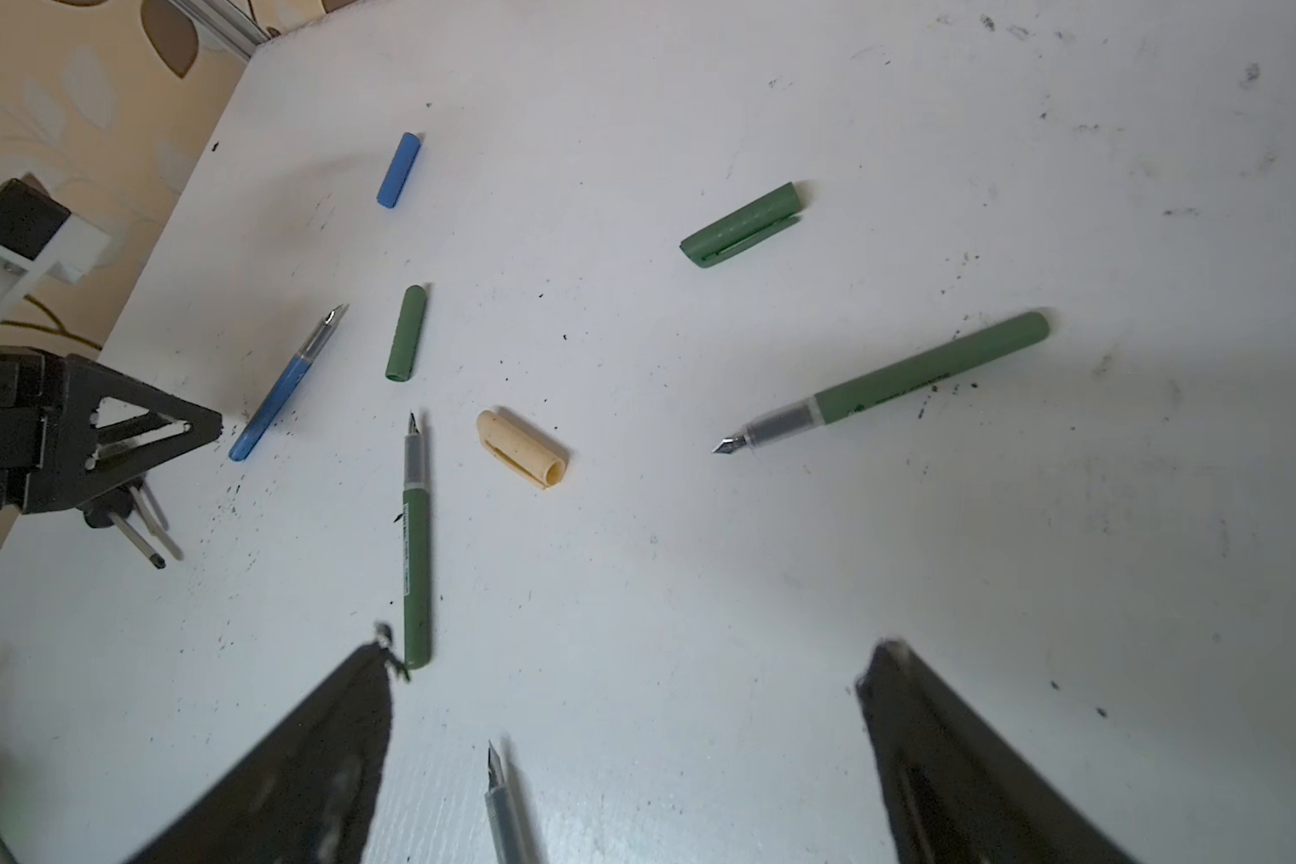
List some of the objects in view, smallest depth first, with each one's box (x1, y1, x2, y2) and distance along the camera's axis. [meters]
green fountain pen: [715, 311, 1050, 454]; 0.218 m
green pen cap: [680, 183, 802, 268]; 0.261 m
beige pen cap: [477, 410, 565, 489]; 0.275 m
green fountain pen: [402, 413, 432, 669]; 0.281 m
green pen cap: [385, 285, 427, 382]; 0.348 m
blue pen cap: [377, 133, 421, 209]; 0.433 m

